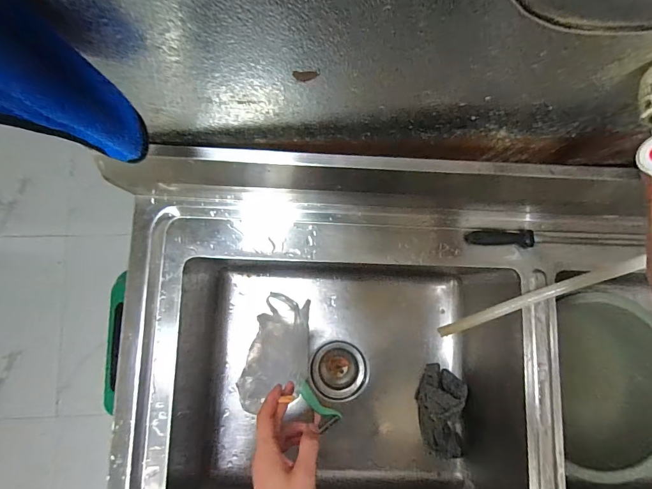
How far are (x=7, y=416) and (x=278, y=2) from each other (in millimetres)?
1585

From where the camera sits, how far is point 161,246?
532mm

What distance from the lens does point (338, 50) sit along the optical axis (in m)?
0.289

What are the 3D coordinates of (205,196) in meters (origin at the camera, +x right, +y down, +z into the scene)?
(-0.176, -0.070, 0.536)

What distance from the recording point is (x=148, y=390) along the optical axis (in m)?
0.506

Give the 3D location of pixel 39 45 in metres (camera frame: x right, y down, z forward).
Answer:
(-0.186, -0.129, 0.238)

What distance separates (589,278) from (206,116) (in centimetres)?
53.0

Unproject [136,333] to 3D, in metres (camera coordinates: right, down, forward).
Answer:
(-0.267, 0.125, 0.516)

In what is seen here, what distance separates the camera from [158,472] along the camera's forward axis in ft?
1.620

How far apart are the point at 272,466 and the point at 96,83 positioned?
0.401 meters

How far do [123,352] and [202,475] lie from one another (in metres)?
0.330

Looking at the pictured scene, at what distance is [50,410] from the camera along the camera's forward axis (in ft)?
4.078

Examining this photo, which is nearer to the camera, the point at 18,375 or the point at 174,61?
the point at 174,61

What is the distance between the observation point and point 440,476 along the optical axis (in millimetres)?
733

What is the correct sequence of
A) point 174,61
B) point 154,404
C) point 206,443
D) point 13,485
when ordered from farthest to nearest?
point 13,485, point 206,443, point 154,404, point 174,61

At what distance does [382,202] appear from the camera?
1.810ft

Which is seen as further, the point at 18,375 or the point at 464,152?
the point at 18,375

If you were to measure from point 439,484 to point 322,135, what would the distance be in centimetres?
70.8

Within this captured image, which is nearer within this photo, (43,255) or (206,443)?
(206,443)

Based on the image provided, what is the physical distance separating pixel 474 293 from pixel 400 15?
0.624 meters

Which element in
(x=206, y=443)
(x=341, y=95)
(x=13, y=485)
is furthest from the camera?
(x=13, y=485)

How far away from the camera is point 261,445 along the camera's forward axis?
0.416m

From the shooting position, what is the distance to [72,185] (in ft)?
4.437
